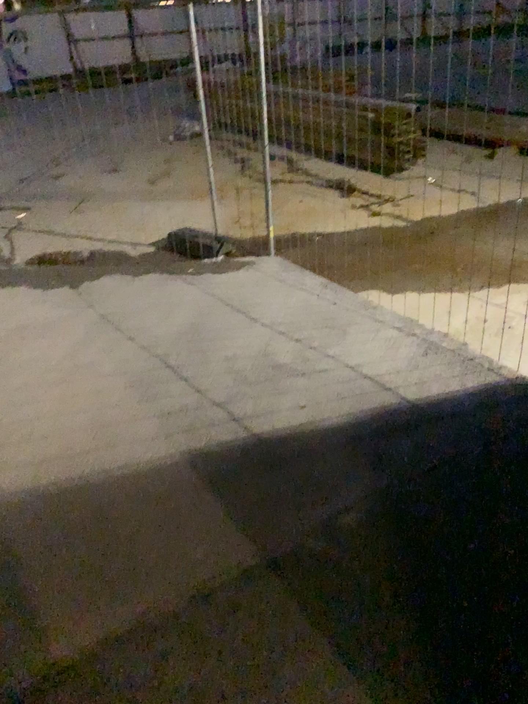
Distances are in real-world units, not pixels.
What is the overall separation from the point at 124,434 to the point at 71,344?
3.59 feet

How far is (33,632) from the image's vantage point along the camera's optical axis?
1587 mm

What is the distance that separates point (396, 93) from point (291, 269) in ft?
4.83

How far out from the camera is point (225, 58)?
4.08m

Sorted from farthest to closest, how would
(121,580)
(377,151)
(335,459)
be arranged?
(377,151), (335,459), (121,580)

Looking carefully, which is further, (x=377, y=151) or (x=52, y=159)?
(x=52, y=159)

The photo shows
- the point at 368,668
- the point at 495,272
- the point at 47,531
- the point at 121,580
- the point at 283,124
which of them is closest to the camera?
the point at 368,668

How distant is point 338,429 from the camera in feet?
7.58

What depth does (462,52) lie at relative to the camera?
2.45 metres

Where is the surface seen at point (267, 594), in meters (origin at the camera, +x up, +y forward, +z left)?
(-0.70, 1.64, -0.01)

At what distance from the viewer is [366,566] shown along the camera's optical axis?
1685 millimetres

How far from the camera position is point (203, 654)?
1.49 m

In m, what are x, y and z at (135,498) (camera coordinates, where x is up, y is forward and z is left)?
(-0.54, 2.07, 0.45)

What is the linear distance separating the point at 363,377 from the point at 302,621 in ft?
4.24

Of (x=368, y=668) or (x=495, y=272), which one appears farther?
(x=495, y=272)

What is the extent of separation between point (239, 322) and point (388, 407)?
3.96 feet

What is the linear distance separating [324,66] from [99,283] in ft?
7.01

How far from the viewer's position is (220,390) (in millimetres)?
2682

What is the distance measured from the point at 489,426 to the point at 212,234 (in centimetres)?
279

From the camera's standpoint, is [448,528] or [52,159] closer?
[448,528]

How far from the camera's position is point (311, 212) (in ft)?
12.7

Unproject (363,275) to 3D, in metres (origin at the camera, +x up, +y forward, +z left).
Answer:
(0.43, 3.62, -0.62)

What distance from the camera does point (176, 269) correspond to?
4312 millimetres
